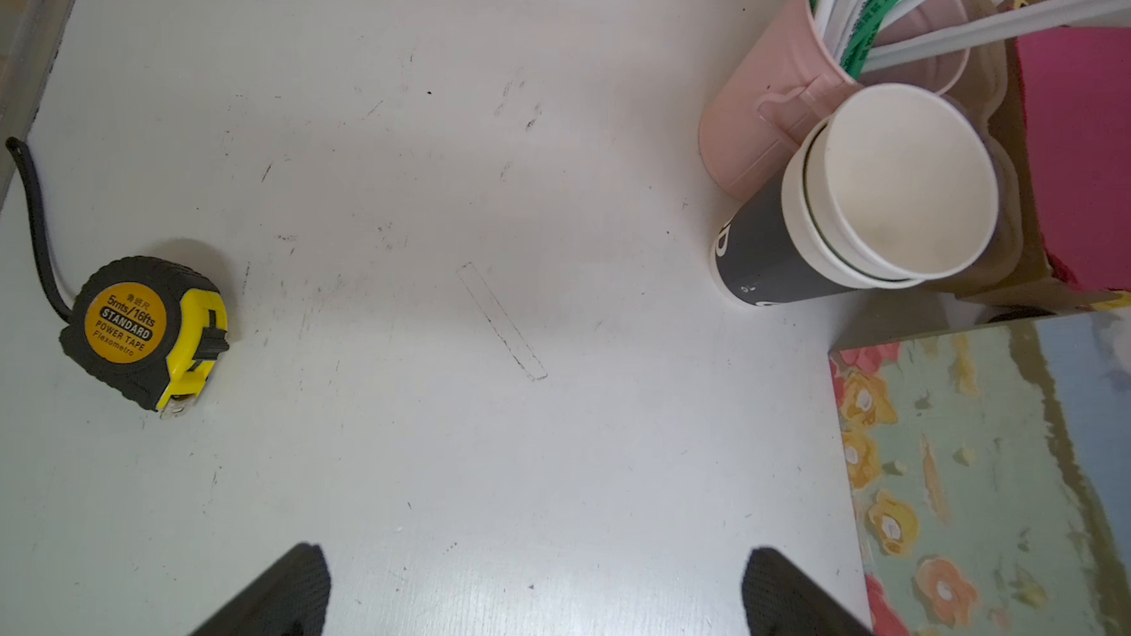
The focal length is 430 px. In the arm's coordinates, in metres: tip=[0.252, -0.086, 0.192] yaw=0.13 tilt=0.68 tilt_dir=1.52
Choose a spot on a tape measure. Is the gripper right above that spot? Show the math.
Tape measure: at (143, 333)
Going straight down, the gripper lands at: (490, 478)
Gap right in the picture ≈ -0.190 m
Gap up in the picture ≈ 0.076 m
Picture right, in the arm's axes = (cos(yaw), sin(yaw)) = (cos(0.13), sin(0.13)) = (0.992, 0.130)
Picture up, in the arm's axes = (-sin(yaw), cos(yaw)) = (-0.130, 0.992)
Move = gap right · picture right + gap up · picture up = -0.190 · (0.992, 0.130) + 0.076 · (-0.130, 0.992) = (-0.198, 0.051) m
Target = tip + move = (0.252, -0.086) + (-0.198, 0.051) = (0.054, -0.035) m
Distance to move = √((-0.198)² + 0.051²) = 0.204 m
Lined up (within 0.02 m)? 0.204 ≥ 0.02, so no
